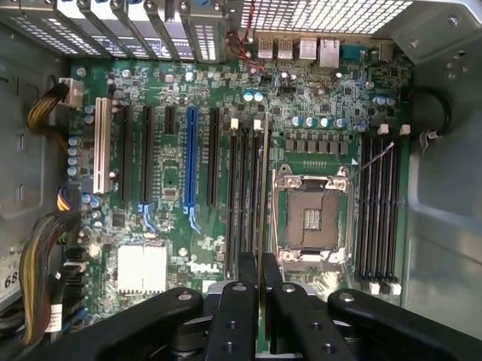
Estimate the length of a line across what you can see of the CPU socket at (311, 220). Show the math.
True span ≈ 8.5 cm
Endpoints: (310, 265), (314, 175)
Span in the image = √((314 − 310)² + (265 − 175)²) = 90 px
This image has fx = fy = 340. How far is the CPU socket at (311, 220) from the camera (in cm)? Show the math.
Distance = focal length × true span ÷ span in the image = 340 × 8.5 ÷ 90 = 32.1 cm
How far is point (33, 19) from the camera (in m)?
0.22
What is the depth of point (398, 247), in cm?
31.9
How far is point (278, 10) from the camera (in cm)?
23.9
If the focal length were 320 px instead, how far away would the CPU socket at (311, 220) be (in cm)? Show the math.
Distance = focal length × true span ÷ span in the image = 320 × 8.5 ÷ 90 = 30.2 cm
